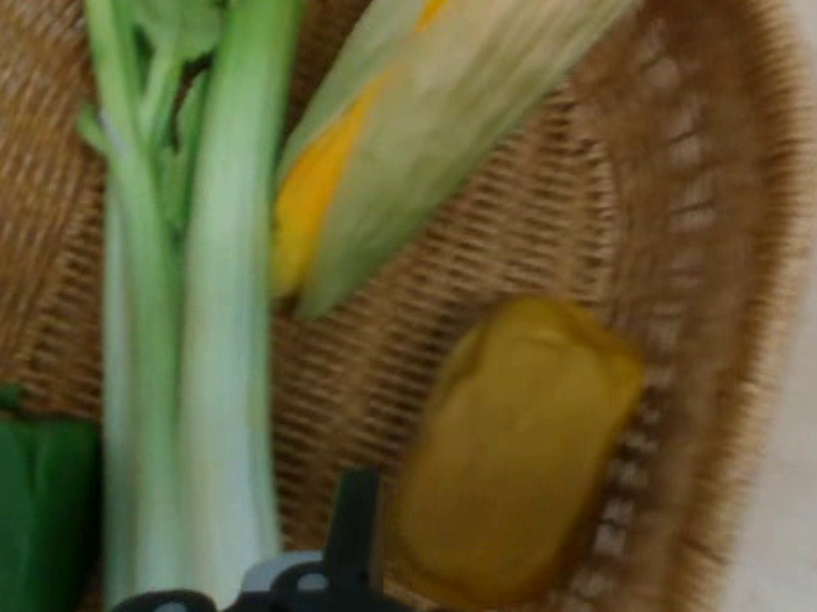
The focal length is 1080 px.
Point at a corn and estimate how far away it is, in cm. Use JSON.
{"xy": [470, 31], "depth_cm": 27.4}
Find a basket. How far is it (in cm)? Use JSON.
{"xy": [651, 200], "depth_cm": 34.2}
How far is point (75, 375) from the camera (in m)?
0.347
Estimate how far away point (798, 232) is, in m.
0.277
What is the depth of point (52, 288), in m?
0.352
